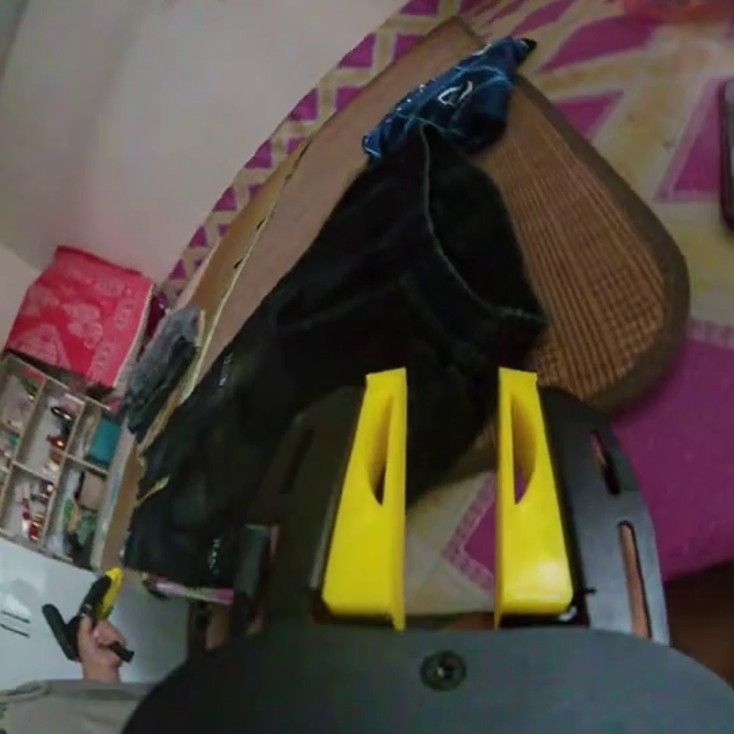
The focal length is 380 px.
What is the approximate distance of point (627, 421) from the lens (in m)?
0.207

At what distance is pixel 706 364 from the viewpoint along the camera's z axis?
0.177 metres

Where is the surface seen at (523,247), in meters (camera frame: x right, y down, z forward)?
(0.145, -0.116, 0.338)

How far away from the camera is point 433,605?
268 millimetres

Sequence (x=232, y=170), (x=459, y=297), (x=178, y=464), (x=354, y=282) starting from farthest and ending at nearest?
1. (x=232, y=170)
2. (x=178, y=464)
3. (x=354, y=282)
4. (x=459, y=297)

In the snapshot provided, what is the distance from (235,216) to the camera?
8.865 ft

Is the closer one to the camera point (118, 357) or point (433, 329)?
point (433, 329)

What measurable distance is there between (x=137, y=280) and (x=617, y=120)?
151.24 inches

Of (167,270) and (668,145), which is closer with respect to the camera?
(668,145)

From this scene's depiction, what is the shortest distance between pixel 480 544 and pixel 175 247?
135.30 inches

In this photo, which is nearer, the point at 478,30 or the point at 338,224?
the point at 338,224

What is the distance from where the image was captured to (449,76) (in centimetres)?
57.9

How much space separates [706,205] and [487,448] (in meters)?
0.271

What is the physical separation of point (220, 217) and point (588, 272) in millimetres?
2975

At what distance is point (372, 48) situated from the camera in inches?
66.30

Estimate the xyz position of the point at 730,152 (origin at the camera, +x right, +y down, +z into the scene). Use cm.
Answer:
(28.3, -18.4, 19.0)

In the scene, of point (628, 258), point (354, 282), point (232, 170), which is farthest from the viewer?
point (232, 170)

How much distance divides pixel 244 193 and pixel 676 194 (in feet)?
9.117

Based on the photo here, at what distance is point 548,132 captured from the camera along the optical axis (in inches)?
15.62

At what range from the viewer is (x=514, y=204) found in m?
0.382

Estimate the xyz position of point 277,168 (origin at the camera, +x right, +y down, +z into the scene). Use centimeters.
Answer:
(-62.7, -126.2, 233.6)

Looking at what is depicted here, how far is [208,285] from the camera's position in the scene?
1957 mm

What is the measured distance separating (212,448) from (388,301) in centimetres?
43.4
